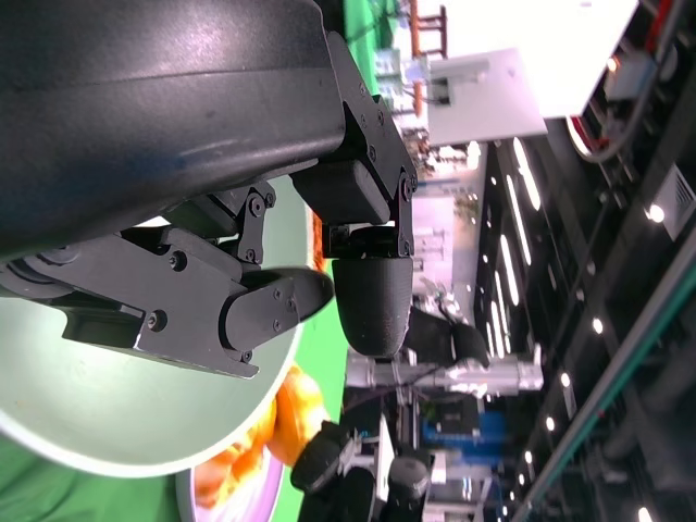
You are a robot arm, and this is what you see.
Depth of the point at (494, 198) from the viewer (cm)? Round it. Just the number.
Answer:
578
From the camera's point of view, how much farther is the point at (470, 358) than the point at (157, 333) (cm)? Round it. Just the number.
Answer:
213
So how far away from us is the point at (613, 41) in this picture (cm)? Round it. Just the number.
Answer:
187
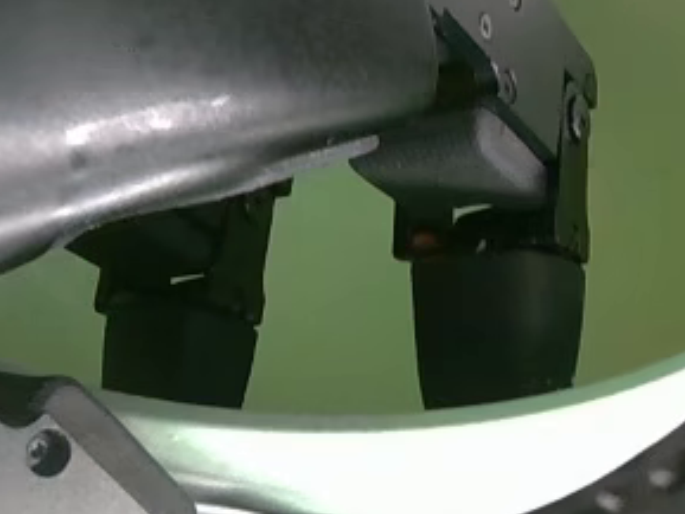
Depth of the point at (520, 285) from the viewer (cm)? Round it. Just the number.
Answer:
13
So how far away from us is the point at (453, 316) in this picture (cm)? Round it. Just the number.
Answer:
13
